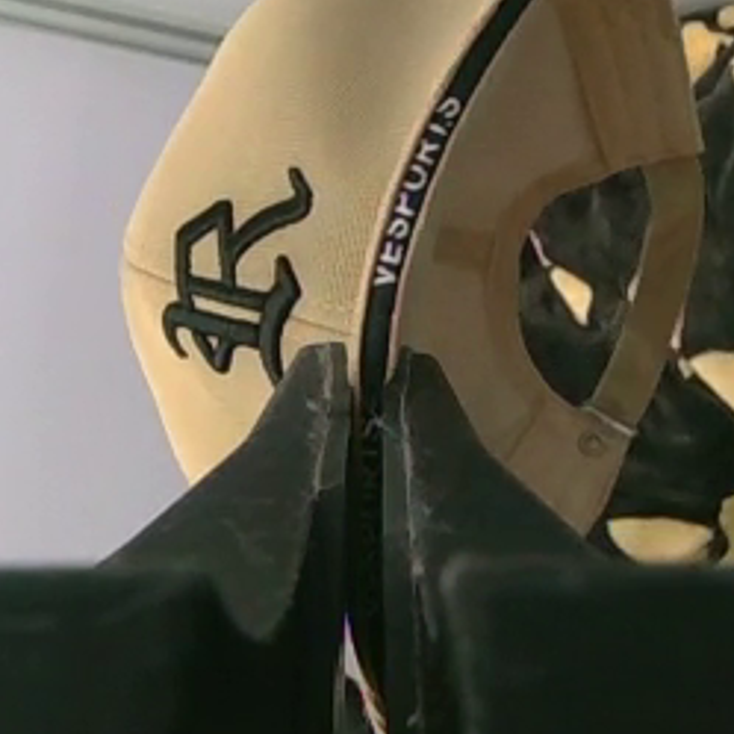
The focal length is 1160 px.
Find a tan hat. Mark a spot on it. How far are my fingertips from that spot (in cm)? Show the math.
Where the fingertips would meet: at (368, 370), depth ≈ 14.9 cm
Tan hat: at (372, 145), depth ≈ 14.9 cm
Ahead = object depth - fingertip depth = 14.9 - 14.9 = 0.0 cm
Right of the fingertips ≈ 0.1 cm
Down from the fingertips ≈ -2.9 cm
Distance = √(ahead² + right² + down²) = √(0.0² + 0.1² + (-2.9)²) = 2.9 cm
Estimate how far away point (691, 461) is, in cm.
71.4
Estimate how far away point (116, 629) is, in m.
0.034
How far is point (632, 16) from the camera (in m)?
0.169
